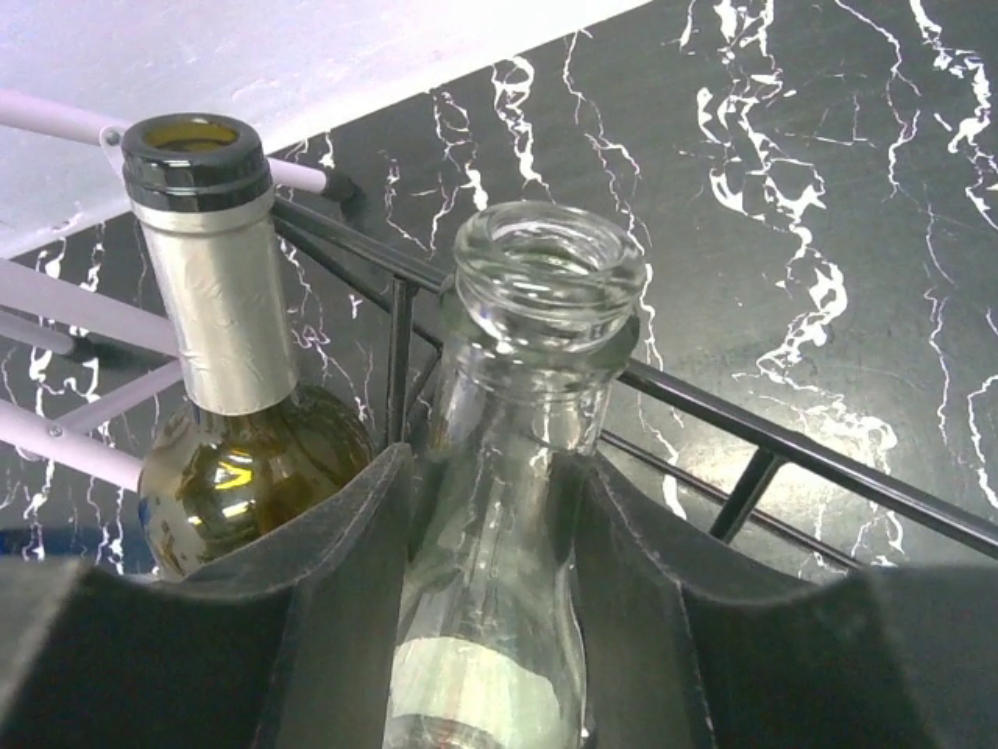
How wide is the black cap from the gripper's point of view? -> 27 mm.
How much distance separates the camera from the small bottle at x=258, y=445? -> 164 mm.
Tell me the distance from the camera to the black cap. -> 119 mm.
